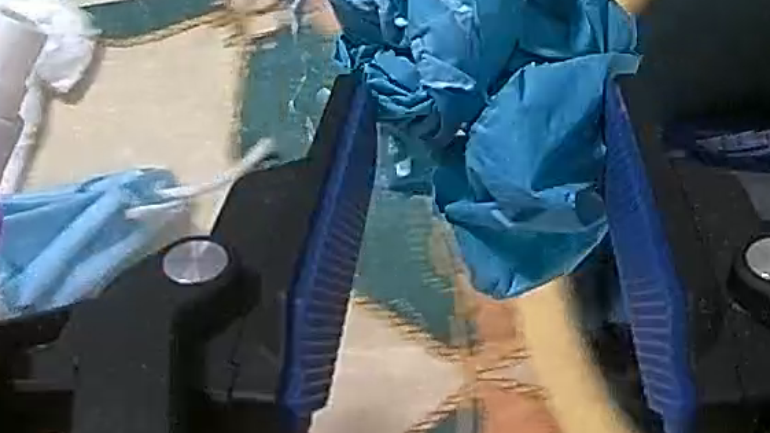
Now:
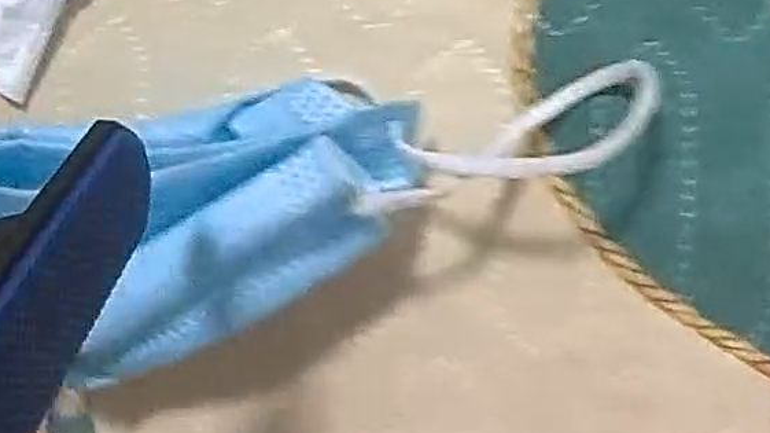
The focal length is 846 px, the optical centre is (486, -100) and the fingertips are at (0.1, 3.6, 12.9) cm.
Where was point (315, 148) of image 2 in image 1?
[113, 190]
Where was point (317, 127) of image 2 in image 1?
[120, 183]
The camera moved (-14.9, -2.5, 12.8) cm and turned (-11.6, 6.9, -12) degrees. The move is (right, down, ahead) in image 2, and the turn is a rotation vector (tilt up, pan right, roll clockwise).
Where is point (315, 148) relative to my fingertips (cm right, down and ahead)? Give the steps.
Match in image 1: (113, 190)
Lens distortion: too large to triangulate
Depth by eye ≈ 13.3 cm
Right of the camera ≈ -2.8 cm
Down from the camera ≈ 4.1 cm
From the fingertips = (right, down, depth) - fingertips = (-2.8, 4.1, 13.3) - (0.1, 3.6, 12.9) = (-2.9, 0.5, 0.4) cm
If I closed now, would that point be between the fingertips? maybe
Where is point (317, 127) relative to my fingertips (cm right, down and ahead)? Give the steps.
Match in image 1: (120, 183)
Lens distortion: too large to triangulate
Depth by eye ≈ 14.2 cm
Right of the camera ≈ -2.9 cm
Down from the camera ≈ 4.0 cm
From the fingertips = (right, down, depth) - fingertips = (-2.9, 4.0, 14.2) - (0.1, 3.6, 12.9) = (-3.0, 0.4, 1.3) cm
If I closed now, would that point be between the fingertips? maybe
